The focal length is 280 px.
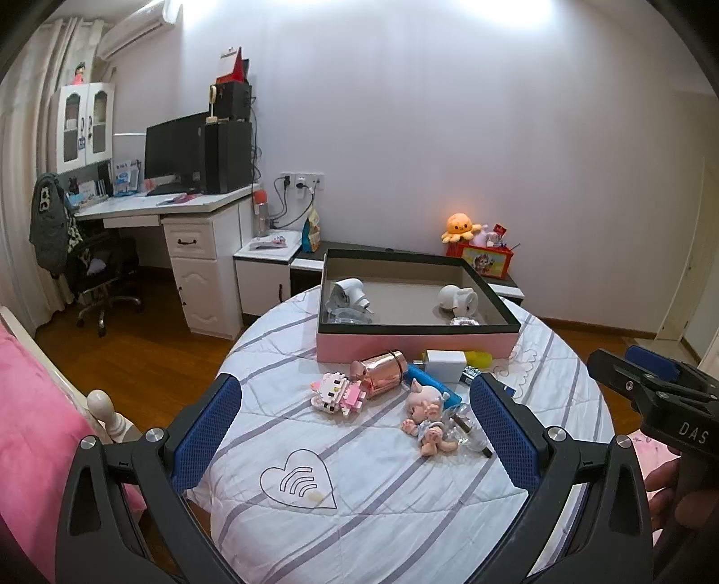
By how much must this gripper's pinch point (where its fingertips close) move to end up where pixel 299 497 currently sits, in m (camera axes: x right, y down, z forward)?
(-0.045, 0.136, 0.055)

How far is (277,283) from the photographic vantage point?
4.332 feet

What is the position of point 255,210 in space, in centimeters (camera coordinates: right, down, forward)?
(-52.5, -46.0, 139.1)

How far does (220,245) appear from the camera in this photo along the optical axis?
113.8 cm

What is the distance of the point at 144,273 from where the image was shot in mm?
1862

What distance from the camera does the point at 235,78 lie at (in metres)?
0.95

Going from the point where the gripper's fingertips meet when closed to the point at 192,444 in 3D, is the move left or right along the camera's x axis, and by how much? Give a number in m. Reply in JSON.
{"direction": "left", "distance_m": 0.048}

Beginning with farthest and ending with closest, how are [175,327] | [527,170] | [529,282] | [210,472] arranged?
[529,282], [175,327], [527,170], [210,472]

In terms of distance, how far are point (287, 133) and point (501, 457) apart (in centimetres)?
159.3

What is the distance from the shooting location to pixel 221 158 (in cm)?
109.0

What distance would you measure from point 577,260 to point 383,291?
174.0 cm

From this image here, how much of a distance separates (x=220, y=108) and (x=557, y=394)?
1550mm

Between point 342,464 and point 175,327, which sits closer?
point 342,464

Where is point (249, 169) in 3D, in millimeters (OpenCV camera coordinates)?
(-563, -687, 1324)

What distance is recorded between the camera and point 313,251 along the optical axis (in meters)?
1.43

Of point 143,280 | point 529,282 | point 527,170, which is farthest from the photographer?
point 143,280

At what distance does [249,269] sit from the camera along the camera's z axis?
1295mm

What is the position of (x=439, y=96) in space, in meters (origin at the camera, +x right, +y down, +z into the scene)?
(0.450, -1.026, 1.110)

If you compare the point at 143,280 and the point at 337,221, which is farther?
the point at 143,280

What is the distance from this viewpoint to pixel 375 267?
0.53 metres

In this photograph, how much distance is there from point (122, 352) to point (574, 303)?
2973 millimetres

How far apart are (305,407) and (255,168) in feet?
4.95

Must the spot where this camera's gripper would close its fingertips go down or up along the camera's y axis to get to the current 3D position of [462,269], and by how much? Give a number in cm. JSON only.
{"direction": "up", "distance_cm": 8.8}

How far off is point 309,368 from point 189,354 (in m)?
1.22

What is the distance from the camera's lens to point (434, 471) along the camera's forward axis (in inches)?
8.46

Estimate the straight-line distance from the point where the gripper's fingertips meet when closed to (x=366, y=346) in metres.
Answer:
0.20

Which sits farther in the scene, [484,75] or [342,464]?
[484,75]
